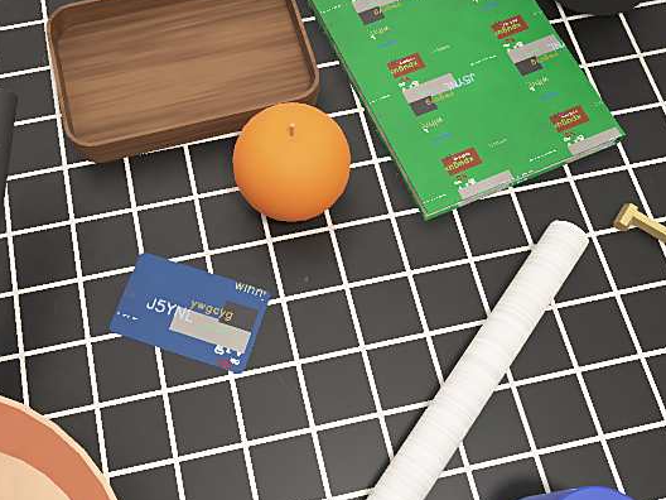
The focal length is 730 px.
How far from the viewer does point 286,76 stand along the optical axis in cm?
50.1

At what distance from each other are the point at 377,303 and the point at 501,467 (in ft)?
0.382

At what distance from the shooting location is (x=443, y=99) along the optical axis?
19.35 inches

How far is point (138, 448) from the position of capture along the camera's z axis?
1.334ft

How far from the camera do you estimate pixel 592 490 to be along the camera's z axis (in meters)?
0.339

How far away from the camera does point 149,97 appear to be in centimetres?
48.9

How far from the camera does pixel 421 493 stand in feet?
1.273

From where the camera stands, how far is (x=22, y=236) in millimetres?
449

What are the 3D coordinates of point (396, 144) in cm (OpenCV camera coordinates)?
(4.0, -6.8, 47.7)

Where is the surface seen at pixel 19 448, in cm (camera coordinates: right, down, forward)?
(-17.3, 11.0, 39.0)

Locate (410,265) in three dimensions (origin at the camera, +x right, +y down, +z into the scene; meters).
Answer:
(0.048, 0.010, 0.459)

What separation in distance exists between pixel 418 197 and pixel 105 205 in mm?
200

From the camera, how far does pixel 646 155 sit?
1.635ft

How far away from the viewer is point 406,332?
1.453ft
